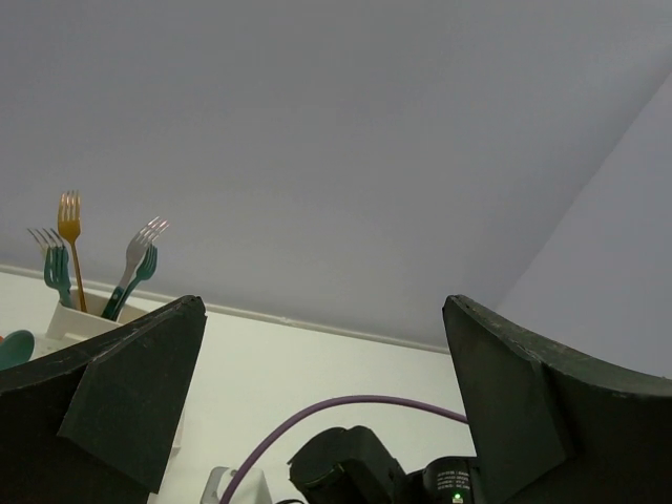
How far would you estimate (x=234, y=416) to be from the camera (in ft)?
1.981

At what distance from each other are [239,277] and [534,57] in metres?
0.697

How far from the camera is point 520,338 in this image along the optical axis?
0.323 ft

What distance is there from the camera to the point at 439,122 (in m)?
0.763

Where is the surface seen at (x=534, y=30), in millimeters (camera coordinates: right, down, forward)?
(347, -402, 719)

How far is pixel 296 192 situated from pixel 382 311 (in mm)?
384

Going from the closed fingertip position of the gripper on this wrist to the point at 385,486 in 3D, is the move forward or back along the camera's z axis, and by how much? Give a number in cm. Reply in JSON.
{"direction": "forward", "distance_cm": 16.6}

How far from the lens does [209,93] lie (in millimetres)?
632

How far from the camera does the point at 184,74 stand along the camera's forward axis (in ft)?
1.992

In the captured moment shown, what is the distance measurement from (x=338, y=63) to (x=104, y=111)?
1.198ft

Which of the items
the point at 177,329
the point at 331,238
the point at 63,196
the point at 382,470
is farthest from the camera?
the point at 331,238

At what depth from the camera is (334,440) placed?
332 mm

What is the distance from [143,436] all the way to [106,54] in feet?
2.078

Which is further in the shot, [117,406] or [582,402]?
[117,406]

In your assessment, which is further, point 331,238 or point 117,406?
point 331,238

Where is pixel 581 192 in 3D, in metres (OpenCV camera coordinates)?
(0.572, -0.154, 0.963)

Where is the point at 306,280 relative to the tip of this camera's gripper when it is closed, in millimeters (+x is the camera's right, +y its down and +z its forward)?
(-64, 32, 727)

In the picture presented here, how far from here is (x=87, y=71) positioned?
573 mm

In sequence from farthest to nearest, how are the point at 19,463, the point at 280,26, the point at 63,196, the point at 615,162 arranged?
the point at 615,162 > the point at 280,26 > the point at 63,196 > the point at 19,463

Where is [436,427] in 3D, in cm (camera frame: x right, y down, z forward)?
(19.0, 33.2, 79.9)

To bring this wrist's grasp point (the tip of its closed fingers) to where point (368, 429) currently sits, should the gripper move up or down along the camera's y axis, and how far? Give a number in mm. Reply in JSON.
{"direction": "down", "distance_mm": 126}

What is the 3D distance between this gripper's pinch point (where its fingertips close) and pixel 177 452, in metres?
0.474

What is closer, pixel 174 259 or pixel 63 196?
pixel 63 196

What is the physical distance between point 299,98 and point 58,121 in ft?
1.182

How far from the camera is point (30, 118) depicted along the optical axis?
1.916 ft

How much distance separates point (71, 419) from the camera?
76mm

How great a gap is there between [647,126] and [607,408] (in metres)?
1.050
